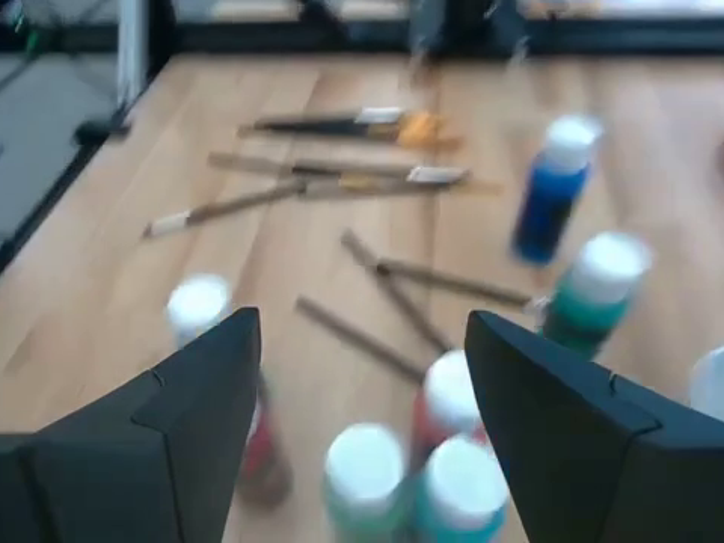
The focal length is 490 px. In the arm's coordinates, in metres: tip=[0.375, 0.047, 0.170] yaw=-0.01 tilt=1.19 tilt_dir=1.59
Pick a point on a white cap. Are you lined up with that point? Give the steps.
White cap: at (364, 457)
Going straight down, the gripper lands at: (374, 498)
Offset right in the picture ~ -0.002 m
Offset up in the picture ~ 0.014 m
Picture right, in the arm's axes = (cos(yaw), sin(yaw)) = (cos(-0.01), sin(-0.01)) = (1.000, -0.010)
Picture up, in the arm's axes = (-sin(yaw), cos(yaw)) = (0.010, 1.000)
Move = offset right * picture right + offset up * picture up = -0.002 * (1.000, -0.010) + 0.014 * (0.010, 1.000) = (-0.002, 0.014) m
New position = tip + move = (0.375, 0.047) + (-0.002, 0.014) = (0.373, 0.061) m
Length of the move = sqrt((-0.002)**2 + 0.014**2) = 0.014 m
Lined up (within 0.02 m)? 0.014 < 0.02, so yes
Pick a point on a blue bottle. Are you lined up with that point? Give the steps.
Blue bottle: at (561, 163)
Going straight down, the gripper lands at: (374, 498)
Offset right in the picture ~ 0.124 m
Offset up in the picture ~ 0.189 m
Picture right, in the arm's axes = (cos(yaw), sin(yaw)) = (cos(-0.01), sin(-0.01)) = (1.000, -0.010)
Picture up, in the arm's axes = (-sin(yaw), cos(yaw)) = (0.010, 1.000)
Move = offset right * picture right + offset up * picture up = 0.124 * (1.000, -0.010) + 0.189 * (0.010, 1.000) = (0.126, 0.188) m
New position = tip + move = (0.375, 0.047) + (0.126, 0.188) = (0.501, 0.235) m
Length of the move = sqrt(0.126**2 + 0.188**2) = 0.226 m
Lined up (within 0.02 m)? 0.226 >= 0.02, so no
